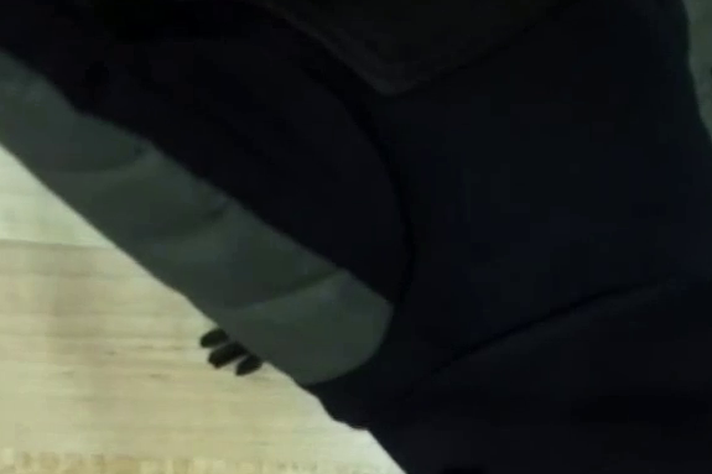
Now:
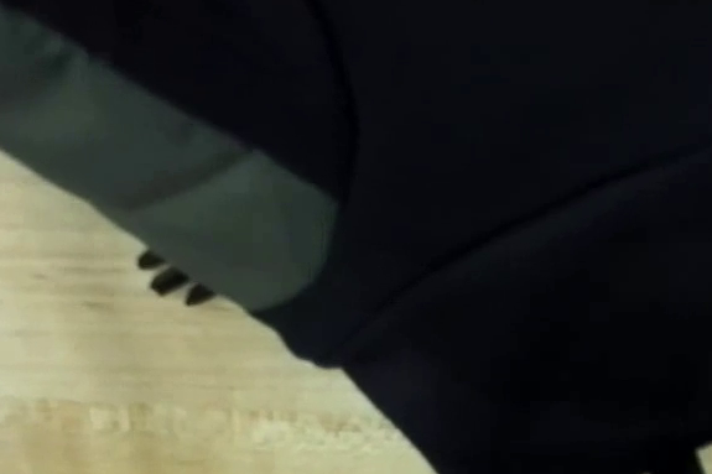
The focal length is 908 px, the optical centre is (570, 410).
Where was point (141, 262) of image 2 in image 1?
[203, 342]
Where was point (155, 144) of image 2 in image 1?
[270, 265]
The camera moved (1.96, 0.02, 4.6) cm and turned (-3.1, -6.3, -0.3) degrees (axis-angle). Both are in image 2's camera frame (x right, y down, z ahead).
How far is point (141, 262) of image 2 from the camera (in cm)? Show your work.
Match in image 1: (203, 342)
Lens distortion: small
With the camera's turn undone = (203, 342) rotated by (3.1, 6.3, 0.3) degrees = (313, 294)
Disparity in x = 313 - 141 = 172 px
Pixels from centre = 313 - 570 = -257 px
Depth = (focal length * move right - pixels from centre * move ahead) / disparity = (908 * 1.96 - (-257) * 4.6) / 172 = (1779.68 - (-1182.2)) / 172 = 2961.88 / 172 = 17.2 cm
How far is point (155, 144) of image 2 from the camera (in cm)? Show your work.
Match in image 1: (270, 265)
Lens distortion: small
With the camera's turn undone = (270, 265) rotated by (3.1, 6.3, 0.3) degrees = (376, 218)
Disparity in x = 376 - 155 = 221 px
Pixels from centre = 376 - 570 = -194 px
Depth = (focal length * move right - pixels from centre * move ahead) / disparity = (908 * 1.96 - (-194) * 4.6) / 221 = (1779.68 - (-892.4)) / 221 = 2672.08 / 221 = 12.1 cm
